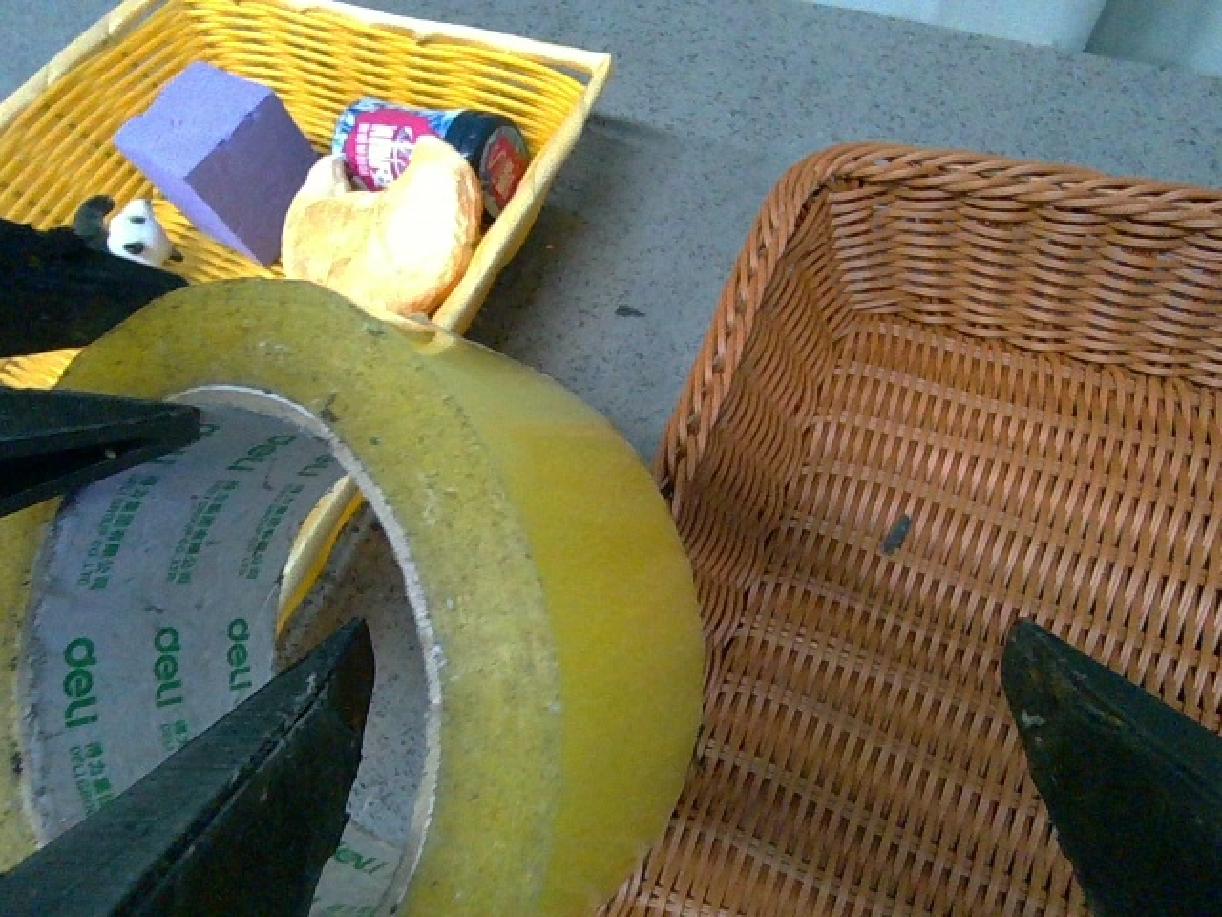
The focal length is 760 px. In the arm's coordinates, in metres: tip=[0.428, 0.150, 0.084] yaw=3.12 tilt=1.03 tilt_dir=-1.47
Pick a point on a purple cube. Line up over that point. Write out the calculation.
Purple cube: at (222, 148)
Where the gripper would land: (674, 645)
Error right in the picture ~ -0.205 m
Error up in the picture ~ 0.254 m
Picture right, in the arm's axes = (cos(yaw), sin(yaw)) = (cos(3.12), sin(3.12)) = (-1.000, 0.022)
Picture up, in the arm's axes = (-sin(yaw), cos(yaw)) = (-0.022, -1.000)
Move = error right * picture right + error up * picture up = -0.205 * (-1.000, 0.022) + 0.254 * (-0.022, -1.000) = (0.199, -0.259) m
Goal = tip + move = (0.428, 0.150) + (0.199, -0.259) = (0.627, -0.109) m
Length of the move = sqrt(0.199**2 + (-0.259)**2) = 0.327 m
Lined up already (within 0.02 m)? 0.327 >= 0.02, so no
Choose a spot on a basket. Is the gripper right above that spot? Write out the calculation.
Basket: at (965, 344)
Where the gripper would land: (674, 645)
Error right in the picture ~ 0.100 m
Error up in the picture ~ 0.155 m
Picture right, in the arm's axes = (cos(yaw), sin(yaw)) = (cos(3.12), sin(3.12)) = (-1.000, 0.022)
Picture up, in the arm's axes = (-sin(yaw), cos(yaw)) = (-0.022, -1.000)
Move = error right * picture right + error up * picture up = 0.100 * (-1.000, 0.022) + 0.155 * (-0.022, -1.000) = (-0.103, -0.153) m
Goal = tip + move = (0.428, 0.150) + (-0.103, -0.153) = (0.325, -0.003) m
Length of the move = sqrt((-0.103)**2 + (-0.153)**2) = 0.184 m
Lined up (within 0.02 m)? 0.184 >= 0.02, so no
